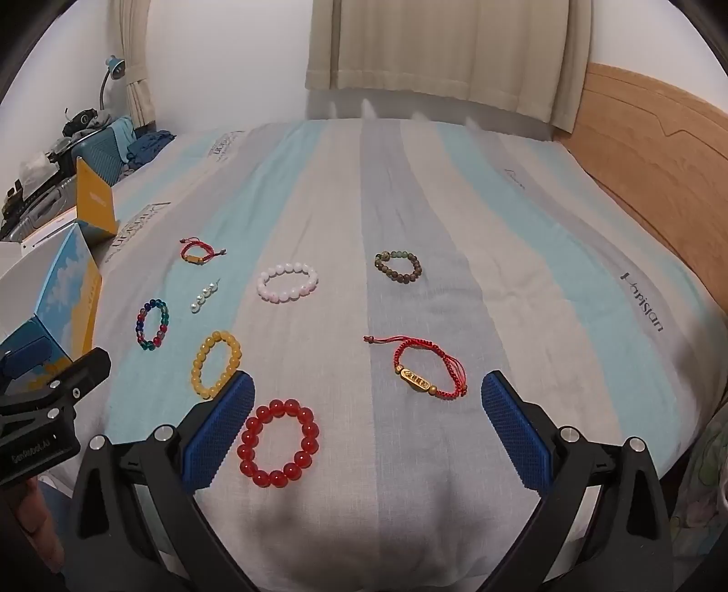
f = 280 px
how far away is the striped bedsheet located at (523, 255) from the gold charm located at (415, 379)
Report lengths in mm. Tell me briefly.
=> About 300 mm apart.
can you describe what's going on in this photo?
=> several bracelets, some beaded and some made of red cord, are spread out on a bed with a striped sheet. dark gripper fingers with blue pads reach in from the bottom, and there's a colorful box on the left. behind the bed are a white wall and a beige curtain, with a wooden headboard on the right.
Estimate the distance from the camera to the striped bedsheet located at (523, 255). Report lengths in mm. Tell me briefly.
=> The depth is 409 mm.
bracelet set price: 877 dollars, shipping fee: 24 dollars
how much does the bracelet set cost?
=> 877 dollars
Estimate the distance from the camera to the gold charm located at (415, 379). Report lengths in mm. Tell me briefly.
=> Roughly 248 mm.
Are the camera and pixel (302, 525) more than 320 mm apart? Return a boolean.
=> false
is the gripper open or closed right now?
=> it's open
